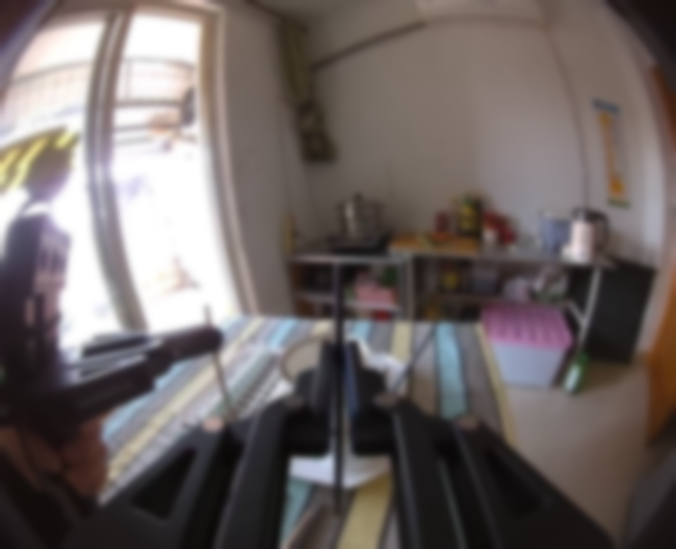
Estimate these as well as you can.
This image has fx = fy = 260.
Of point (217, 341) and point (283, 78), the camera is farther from point (283, 78).
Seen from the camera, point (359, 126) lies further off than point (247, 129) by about 32.6cm.
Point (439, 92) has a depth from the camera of 118.2cm.
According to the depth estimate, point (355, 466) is 27.2cm from the camera.
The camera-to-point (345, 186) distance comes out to 170.7cm.
